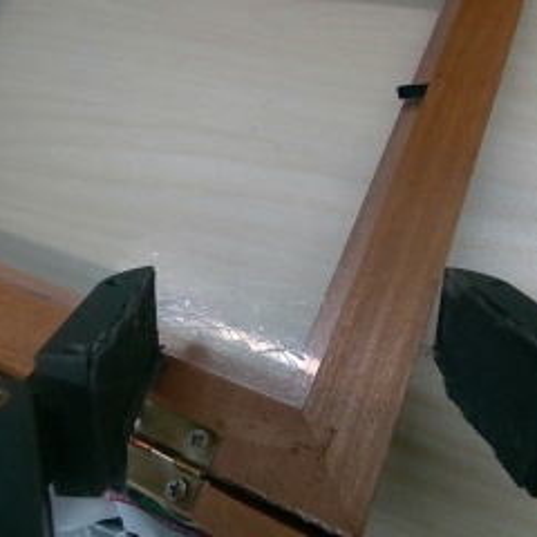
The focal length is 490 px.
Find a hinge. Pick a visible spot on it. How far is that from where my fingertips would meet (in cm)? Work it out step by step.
Where the fingertips would meet: at (294, 305), depth ≈ 11.2 cm
Hinge: at (173, 446), depth ≈ 9.7 cm
Ahead = object depth - fingertip depth = 9.7 - 11.2 = -1.5 cm
Right of the fingertips ≈ -2.5 cm
Down from the fingertips ≈ 2.7 cm
Distance = sqrt(ahead^2 + right^2 + down^2) = sqrt((-1.5)^2 + (-2.5)^2 + 2.7^2) = 4.0 cm
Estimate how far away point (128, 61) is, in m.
0.205
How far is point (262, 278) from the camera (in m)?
0.158
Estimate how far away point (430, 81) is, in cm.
13.1
